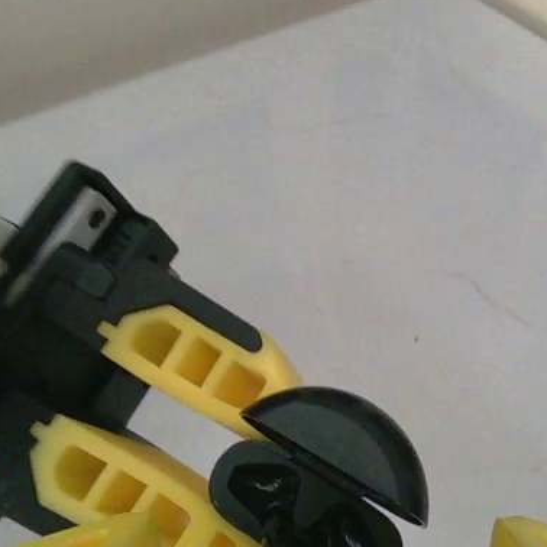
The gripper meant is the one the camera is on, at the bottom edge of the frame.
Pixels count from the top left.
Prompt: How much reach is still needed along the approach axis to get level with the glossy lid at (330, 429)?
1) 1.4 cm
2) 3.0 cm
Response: 2

